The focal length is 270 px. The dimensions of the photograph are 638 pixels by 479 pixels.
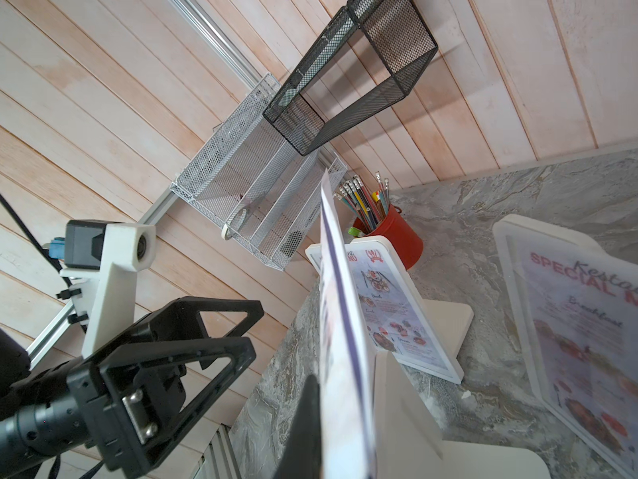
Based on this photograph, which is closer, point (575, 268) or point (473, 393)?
point (575, 268)

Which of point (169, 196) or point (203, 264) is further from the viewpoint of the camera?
point (203, 264)

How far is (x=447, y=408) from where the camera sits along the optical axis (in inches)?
13.63

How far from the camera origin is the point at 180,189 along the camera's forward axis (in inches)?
24.23

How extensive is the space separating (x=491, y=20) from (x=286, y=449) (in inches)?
20.95

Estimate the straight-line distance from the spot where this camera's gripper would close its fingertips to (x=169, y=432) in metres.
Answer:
0.12

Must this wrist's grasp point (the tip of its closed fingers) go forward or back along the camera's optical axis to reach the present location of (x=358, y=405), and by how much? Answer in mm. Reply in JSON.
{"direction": "back", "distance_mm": 31}

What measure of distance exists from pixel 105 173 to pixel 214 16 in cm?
45.0

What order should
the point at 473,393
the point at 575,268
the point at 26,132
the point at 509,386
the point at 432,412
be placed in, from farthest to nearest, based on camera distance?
the point at 26,132
the point at 432,412
the point at 473,393
the point at 509,386
the point at 575,268

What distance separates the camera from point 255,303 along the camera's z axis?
0.841ft

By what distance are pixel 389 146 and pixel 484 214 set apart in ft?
0.95

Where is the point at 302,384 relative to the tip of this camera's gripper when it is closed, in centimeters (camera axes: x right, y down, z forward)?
(-3.8, 24.3, 48.7)

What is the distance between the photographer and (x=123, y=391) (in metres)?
0.15

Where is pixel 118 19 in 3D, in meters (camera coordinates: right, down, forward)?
(-0.456, -0.469, 0.607)

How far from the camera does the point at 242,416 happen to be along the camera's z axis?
67.8 cm

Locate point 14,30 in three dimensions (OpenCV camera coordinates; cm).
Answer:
(-60.6, -39.0, 53.3)

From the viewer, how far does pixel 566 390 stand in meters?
0.23

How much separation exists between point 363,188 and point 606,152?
35.9 centimetres

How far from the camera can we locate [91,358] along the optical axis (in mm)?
171

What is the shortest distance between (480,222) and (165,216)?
692mm

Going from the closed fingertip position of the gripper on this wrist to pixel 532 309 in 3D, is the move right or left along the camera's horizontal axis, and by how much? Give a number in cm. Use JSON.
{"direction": "right", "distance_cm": 16.8}

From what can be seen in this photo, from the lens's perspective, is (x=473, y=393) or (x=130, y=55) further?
(x=130, y=55)

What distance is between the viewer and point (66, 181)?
573 millimetres

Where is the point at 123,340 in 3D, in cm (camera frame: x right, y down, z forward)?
(-14.1, 6.8, 19.6)

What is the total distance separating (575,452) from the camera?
0.816 ft

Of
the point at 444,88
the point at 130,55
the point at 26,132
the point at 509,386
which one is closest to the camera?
the point at 509,386

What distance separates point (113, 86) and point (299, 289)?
654mm
